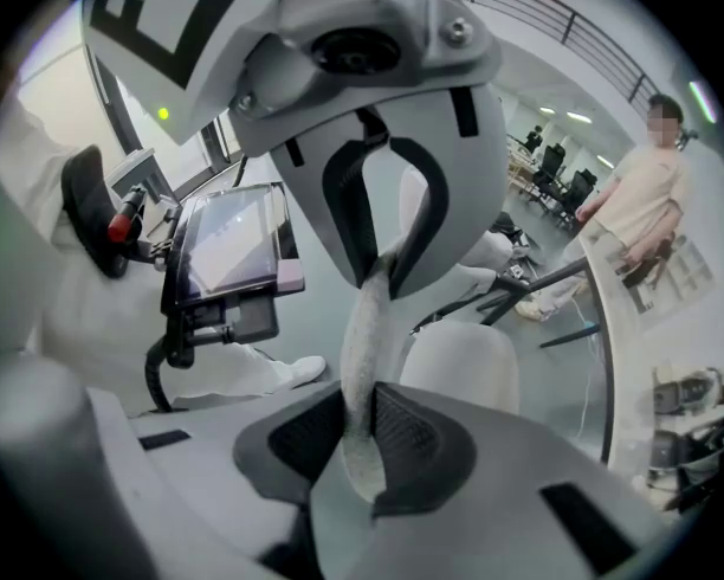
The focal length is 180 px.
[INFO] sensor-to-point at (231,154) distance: 161 cm
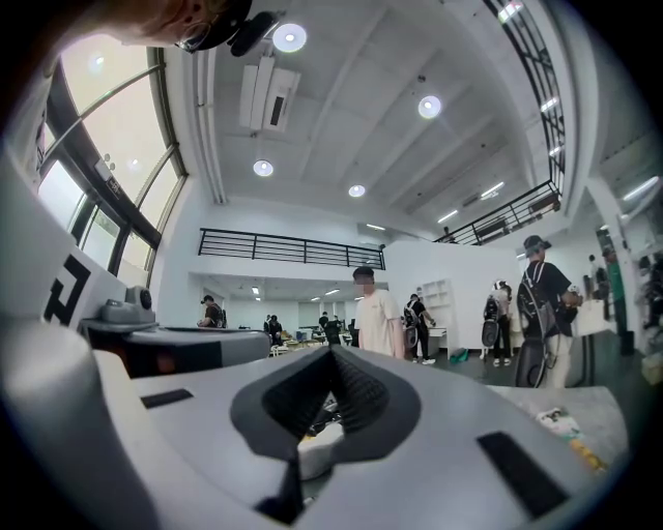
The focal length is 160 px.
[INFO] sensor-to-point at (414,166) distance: 434 cm
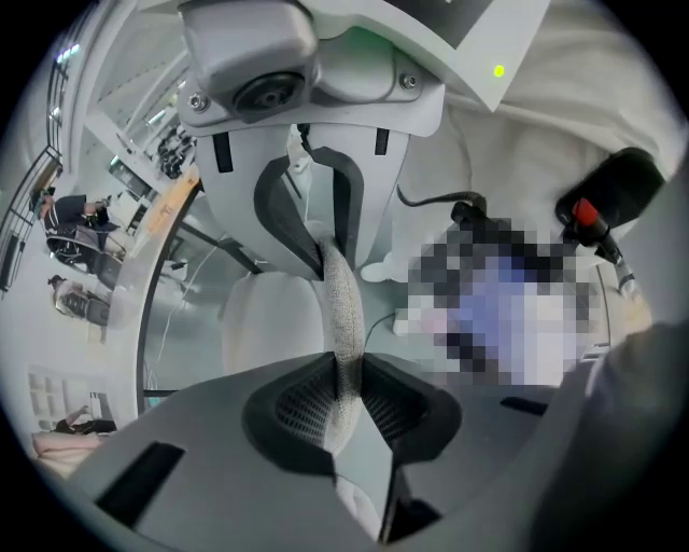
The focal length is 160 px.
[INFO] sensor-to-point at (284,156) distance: 6 cm
